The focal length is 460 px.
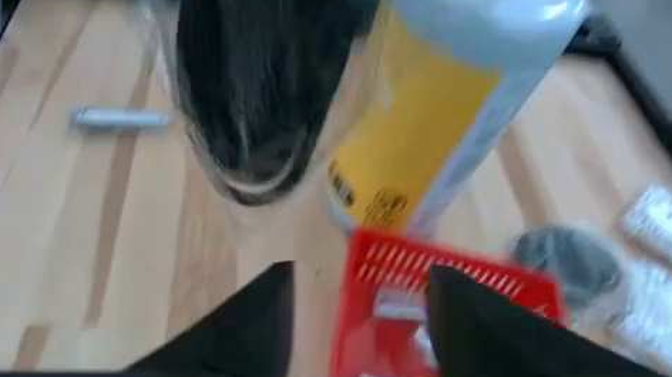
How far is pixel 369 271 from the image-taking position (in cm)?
34.8

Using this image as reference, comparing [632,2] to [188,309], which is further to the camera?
[632,2]

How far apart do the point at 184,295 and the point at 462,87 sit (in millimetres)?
230

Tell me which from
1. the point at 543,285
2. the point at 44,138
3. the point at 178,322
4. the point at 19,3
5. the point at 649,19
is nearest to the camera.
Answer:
the point at 178,322

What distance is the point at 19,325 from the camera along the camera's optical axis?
28.4cm

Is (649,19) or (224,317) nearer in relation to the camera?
(224,317)

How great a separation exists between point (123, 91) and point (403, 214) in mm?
283

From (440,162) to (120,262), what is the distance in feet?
0.771

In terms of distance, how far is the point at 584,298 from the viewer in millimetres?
379

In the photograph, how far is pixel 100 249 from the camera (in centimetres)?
32.7

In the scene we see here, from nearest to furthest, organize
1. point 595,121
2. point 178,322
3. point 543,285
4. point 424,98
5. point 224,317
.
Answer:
point 224,317
point 424,98
point 178,322
point 543,285
point 595,121

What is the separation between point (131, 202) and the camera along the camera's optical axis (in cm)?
35.6

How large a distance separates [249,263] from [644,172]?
45.2 cm

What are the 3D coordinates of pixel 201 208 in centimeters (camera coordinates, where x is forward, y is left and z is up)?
(36.8, 10.9, -1.6)

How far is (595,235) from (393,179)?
243mm

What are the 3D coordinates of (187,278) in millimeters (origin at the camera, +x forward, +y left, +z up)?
(330, 108, -65)

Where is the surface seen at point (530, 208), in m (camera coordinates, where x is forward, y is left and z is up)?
(0.452, -0.187, -0.019)

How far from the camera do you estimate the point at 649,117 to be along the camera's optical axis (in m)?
0.583

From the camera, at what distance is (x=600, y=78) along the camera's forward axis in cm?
62.8

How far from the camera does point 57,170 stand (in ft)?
1.175

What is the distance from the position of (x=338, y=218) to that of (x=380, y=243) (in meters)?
0.064

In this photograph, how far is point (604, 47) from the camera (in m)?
0.650
